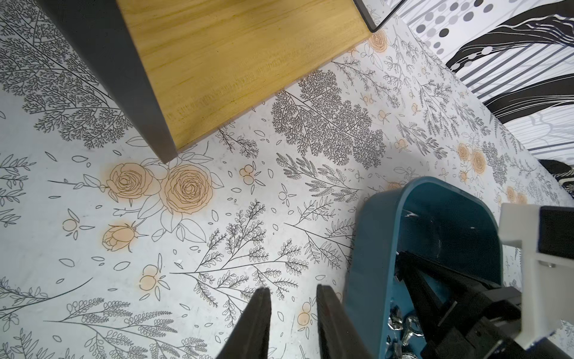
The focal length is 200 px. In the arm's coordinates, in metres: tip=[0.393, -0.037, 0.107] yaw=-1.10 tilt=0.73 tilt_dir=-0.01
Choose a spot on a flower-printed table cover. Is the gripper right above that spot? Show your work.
Flower-printed table cover: pixel (144, 246)
Spot straight below the gripper: (248, 257)
Error right in the image: about -0.080 m
Error up in the image: about 0.014 m
Image right, in the arm's axes = (cos(yaw), sin(yaw)) = (cos(-1.10), sin(-1.10)) = (0.454, -0.891)
Image up, in the arm's axes = (-sin(yaw), cos(yaw)) = (0.891, 0.454)
Move = error right * image right + error up * image up = -0.080 * (0.454, -0.891) + 0.014 * (0.891, 0.454) = (-0.024, 0.078) m
Goal = tip + move = (0.393, -0.037) + (-0.024, 0.078) = (0.369, 0.041) m
Distance to move = sqrt((-0.024)^2 + 0.078^2) = 0.082 m
Lined up (within 0.02 m)? 0.082 >= 0.02, so no
